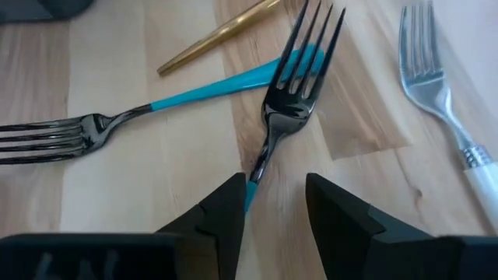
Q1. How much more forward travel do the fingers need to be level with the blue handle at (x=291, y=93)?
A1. 34 millimeters

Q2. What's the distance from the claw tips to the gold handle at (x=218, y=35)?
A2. 94 millimeters

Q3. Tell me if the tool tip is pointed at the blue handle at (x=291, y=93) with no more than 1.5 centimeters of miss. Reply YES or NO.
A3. NO

